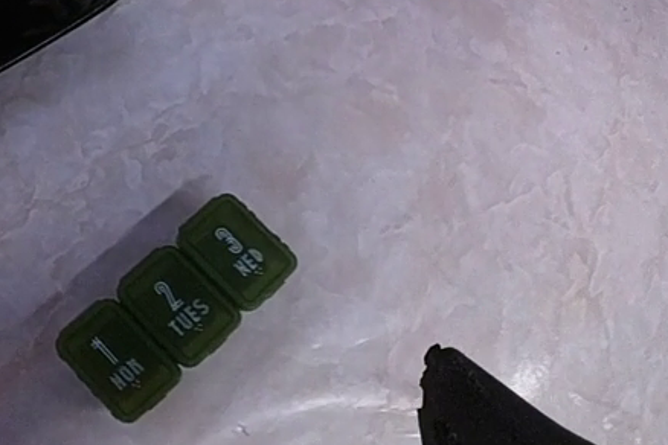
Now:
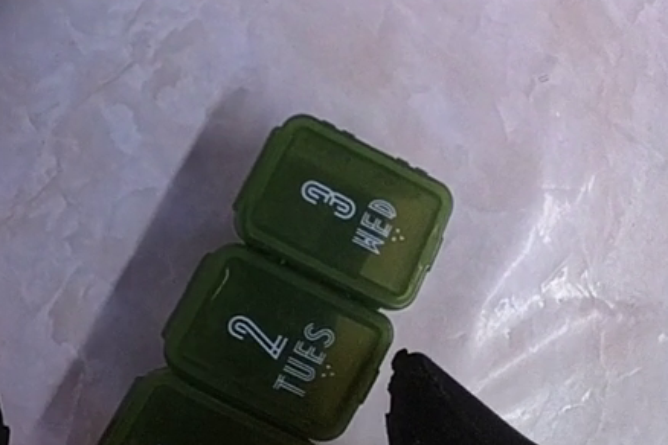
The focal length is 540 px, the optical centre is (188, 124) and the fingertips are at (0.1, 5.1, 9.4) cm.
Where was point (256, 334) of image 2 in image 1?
[168, 294]
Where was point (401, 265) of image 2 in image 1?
[255, 287]
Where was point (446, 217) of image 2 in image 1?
[289, 272]
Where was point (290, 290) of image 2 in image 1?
[193, 278]
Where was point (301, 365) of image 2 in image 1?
[185, 319]
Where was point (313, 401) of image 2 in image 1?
[185, 341]
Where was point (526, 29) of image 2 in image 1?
[397, 194]
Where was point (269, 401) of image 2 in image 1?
[162, 332]
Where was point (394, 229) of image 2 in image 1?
[258, 267]
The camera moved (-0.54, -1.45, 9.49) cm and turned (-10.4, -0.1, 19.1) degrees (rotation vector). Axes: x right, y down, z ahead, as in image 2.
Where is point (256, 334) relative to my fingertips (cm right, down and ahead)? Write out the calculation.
Match in image 1: (168, 294)
Lens distortion: small
With the camera's turn undone = (168, 294) rotated by (10.4, 0.1, -19.1) degrees = (208, 190)
Disparity in y = 190 - 334 = -144 px
Pixels from centre = 190 - 124 = 66 px
Depth = (focal length × move down - pixels from centre × move ahead) / disparity = (540 × (-1.45) - 66 × 9.49) / (-144) = (-783 - 626.34) / (-144) = -1409.34 / (-144) = 9.8 cm
Right of the camera ≈ 1.3 cm
Down from the camera ≈ 4.0 cm
From the fingertips = (right, down, depth) - fingertips = (1.3, 4.0, 9.8) - (0.1, 5.1, 9.4) = (1.2, -1.1, 0.4) cm
Between the fingers? maybe
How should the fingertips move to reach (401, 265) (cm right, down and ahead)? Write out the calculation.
Match in image 1: (255, 287)
Lens distortion: too large to triangulate
Depth ≈ 9.8 cm
Right of the camera ≈ 4.2 cm
Down from the camera ≈ 2.8 cm
From the fingertips = (right, down, depth) - fingertips = (4.2, 2.8, 9.8) - (0.1, 5.1, 9.4) = (4.1, -2.3, 0.4) cm
Between the fingers? maybe
